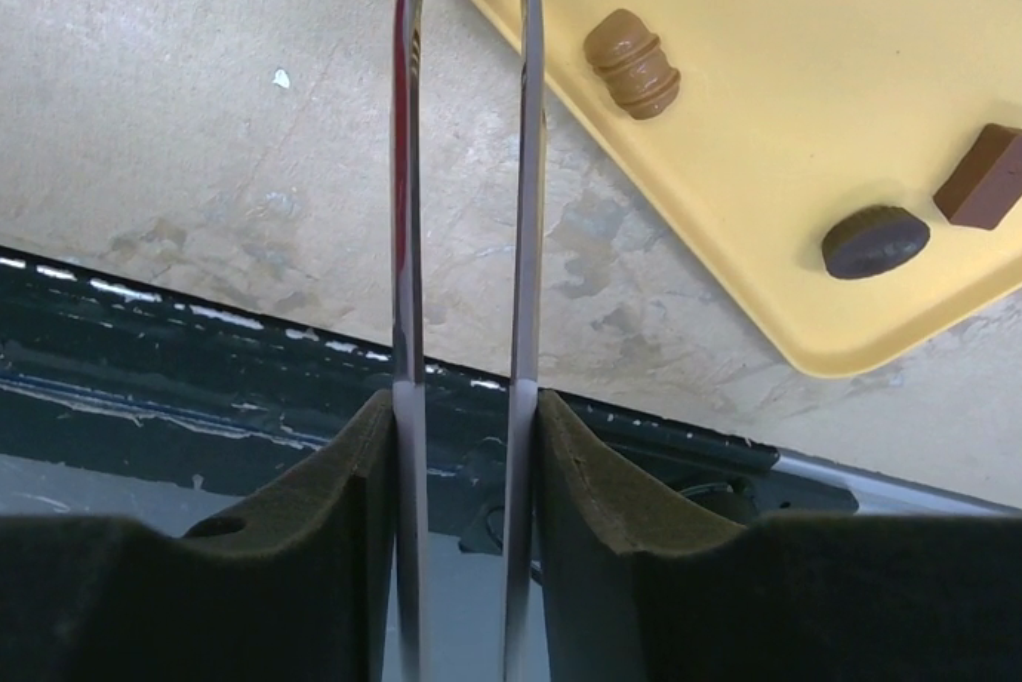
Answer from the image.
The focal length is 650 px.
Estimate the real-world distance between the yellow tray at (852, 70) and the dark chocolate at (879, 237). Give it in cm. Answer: 6.3 centimetres
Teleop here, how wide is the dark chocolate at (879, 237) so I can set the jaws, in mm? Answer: 24 millimetres
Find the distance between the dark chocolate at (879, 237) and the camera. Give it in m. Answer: 0.240 metres
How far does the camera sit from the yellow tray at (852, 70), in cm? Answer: 21.7 centimetres
